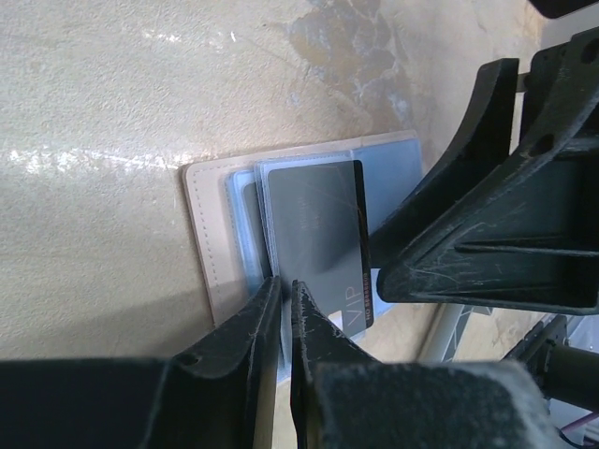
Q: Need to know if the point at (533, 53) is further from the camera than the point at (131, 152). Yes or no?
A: yes
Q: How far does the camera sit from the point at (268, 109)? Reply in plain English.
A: 15.9 cm from the camera.
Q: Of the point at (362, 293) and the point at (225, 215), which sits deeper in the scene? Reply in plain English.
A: Probably the point at (362, 293).
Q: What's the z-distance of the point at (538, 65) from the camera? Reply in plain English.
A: The point at (538, 65) sits about 16.2 cm away.
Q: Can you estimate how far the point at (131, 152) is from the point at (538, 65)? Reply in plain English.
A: Somewhere around 17.5 cm.
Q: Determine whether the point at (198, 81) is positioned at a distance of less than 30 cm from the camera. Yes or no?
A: yes
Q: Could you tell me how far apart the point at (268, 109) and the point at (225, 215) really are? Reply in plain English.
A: Around 5.0 cm, point to point.
